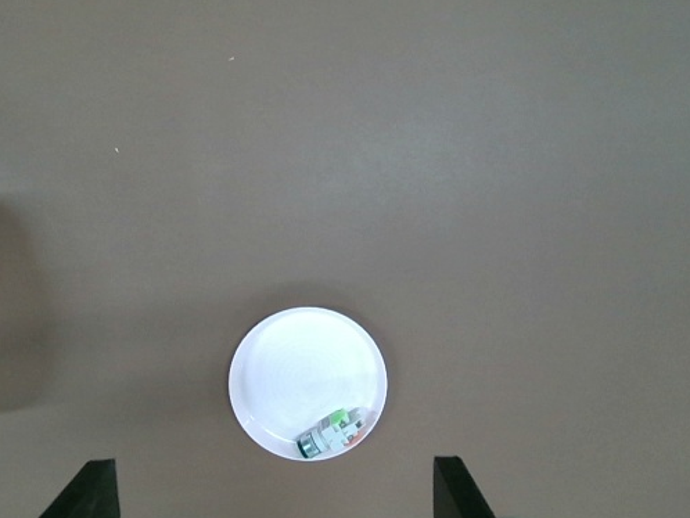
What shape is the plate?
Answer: The plate is round.
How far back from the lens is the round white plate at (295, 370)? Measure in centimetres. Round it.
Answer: 63 cm
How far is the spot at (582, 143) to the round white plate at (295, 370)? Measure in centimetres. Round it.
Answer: 42 cm
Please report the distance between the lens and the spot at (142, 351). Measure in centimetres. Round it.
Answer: 62 cm
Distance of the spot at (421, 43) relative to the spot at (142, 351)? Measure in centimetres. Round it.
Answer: 48 cm
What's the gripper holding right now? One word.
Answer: Nothing
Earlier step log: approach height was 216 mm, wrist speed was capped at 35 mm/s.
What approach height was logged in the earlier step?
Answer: 216 mm
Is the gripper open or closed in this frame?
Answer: The gripper is open.
